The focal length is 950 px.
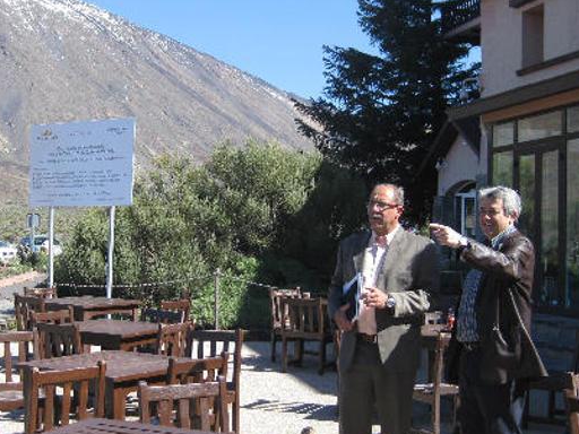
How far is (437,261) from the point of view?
495 cm

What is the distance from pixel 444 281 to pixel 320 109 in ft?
33.0

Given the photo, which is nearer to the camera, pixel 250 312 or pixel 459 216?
pixel 250 312

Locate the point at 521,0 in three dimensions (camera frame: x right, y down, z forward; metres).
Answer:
(3.51, -3.28, 14.66)

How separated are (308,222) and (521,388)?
12.8 m

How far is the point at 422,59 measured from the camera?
23207 mm

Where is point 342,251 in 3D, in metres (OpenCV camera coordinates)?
(0.28, 0.19, 5.11)

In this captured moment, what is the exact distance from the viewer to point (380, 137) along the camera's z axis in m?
23.2

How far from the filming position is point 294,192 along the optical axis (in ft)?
58.0

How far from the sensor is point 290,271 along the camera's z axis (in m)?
16.7

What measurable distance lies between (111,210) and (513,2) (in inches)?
272

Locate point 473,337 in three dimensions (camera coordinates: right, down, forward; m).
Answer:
(0.93, 0.61, 4.84)

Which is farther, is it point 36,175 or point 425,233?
point 425,233

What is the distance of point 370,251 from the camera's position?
4990mm

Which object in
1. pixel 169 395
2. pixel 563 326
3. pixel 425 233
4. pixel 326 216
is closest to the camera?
pixel 169 395

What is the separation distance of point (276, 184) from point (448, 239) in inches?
529

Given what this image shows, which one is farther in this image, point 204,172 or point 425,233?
point 425,233

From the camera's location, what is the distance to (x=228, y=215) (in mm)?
17613

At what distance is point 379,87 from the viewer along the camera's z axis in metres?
23.6

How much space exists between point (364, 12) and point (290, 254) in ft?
30.3

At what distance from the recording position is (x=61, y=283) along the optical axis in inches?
662

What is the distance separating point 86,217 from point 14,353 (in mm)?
5334

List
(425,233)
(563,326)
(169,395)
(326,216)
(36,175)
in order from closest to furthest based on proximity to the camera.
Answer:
(169,395)
(563,326)
(36,175)
(326,216)
(425,233)
